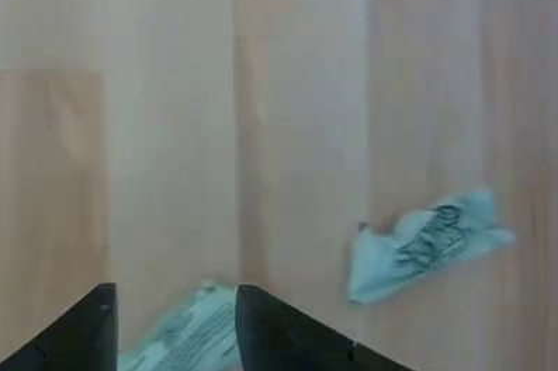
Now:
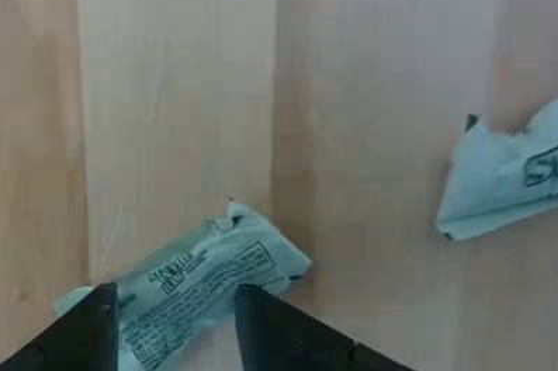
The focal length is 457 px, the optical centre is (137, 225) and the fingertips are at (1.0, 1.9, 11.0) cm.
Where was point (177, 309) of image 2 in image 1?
[178, 360]
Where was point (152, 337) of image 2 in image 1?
out of view
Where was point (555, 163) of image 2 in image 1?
[411, 252]
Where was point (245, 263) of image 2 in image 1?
[221, 320]
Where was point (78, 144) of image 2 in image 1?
[102, 246]
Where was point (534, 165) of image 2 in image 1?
[399, 254]
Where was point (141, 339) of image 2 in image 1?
out of view
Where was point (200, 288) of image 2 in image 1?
[191, 343]
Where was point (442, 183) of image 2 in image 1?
[348, 266]
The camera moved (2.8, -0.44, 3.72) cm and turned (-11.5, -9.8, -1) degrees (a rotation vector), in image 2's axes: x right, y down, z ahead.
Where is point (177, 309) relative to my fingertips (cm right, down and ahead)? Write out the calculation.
Match in image 1: (178, 360)
Lens distortion: small
Without the rotation = (178, 360) rotated by (11.5, 9.8, 1) degrees = (254, 268)
Disparity in x = 254 - 177 = 77 px
Pixels from centre = 254 - 137 = 117 px
Depth = (focal length · move right - pixels from centre · move ahead) / disparity = (457 · 2.8 - 117 · 3.72) / 77 = (1279.6 - 435.24) / 77 = 844.36 / 77 = 11.0 cm
Right of the camera = (x - centre x) · depth / focal length = (177 - 137) · 11.0 / 457 = 1.0 cm
Down from the camera = (y - centre y) · depth / focal length = (309 - 225) · 11.0 / 457 = 2.0 cm
From the fingertips = (right, down, depth) - fingertips = (1.0, 2.0, 11.0) - (1.0, 1.9, 11.0) = (0.0, 0.1, 0.0) cm
Between the fingers? yes
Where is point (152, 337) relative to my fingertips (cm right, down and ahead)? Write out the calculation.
Match in image 1: out of view, so can't triangulate
Depth by eye ≈ 10.9 cm
Right of the camera = (x - centre x) · depth / focal length = (152 - 137) · 10.9 / 457 = 0.4 cm
Down from the camera = (y - centre y) · depth / focal length = (337 - 225) · 10.9 / 457 = 2.7 cm
From the fingertips = (right, down, depth) - fingertips = (0.4, 2.7, 10.9) - (1.0, 1.9, 11.0) = (-0.6, 0.8, -0.1) cm
Between the fingers? yes
